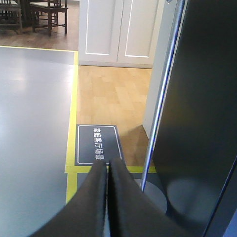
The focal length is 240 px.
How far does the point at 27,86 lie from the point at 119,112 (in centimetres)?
96.8

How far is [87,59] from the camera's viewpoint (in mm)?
3022

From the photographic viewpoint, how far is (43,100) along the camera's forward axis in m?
2.135

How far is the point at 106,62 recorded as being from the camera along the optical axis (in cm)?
304.7

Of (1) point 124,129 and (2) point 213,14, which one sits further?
(1) point 124,129

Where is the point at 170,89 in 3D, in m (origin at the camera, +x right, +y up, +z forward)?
(0.264, 0.150, 1.246)

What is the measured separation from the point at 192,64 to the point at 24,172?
1055 mm

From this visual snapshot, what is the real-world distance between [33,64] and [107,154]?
6.105 ft

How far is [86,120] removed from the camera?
1915mm

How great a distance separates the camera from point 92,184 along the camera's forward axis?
0.281 feet

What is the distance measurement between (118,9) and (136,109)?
1.308m

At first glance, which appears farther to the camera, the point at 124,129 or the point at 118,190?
the point at 124,129

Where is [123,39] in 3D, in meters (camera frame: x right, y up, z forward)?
(0.058, 0.950, 2.911)

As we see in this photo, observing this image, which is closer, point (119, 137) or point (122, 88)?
point (119, 137)

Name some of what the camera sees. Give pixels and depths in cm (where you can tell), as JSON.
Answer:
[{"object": "dark grey fridge", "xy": [211, 108], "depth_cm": 87.3}, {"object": "dark floor sign", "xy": [99, 144], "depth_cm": 165.8}, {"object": "silver stand pole", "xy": [163, 87]}]

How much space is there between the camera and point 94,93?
2340 millimetres

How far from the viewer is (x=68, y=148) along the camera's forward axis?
1.590 m

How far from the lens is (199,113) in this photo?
0.949 metres
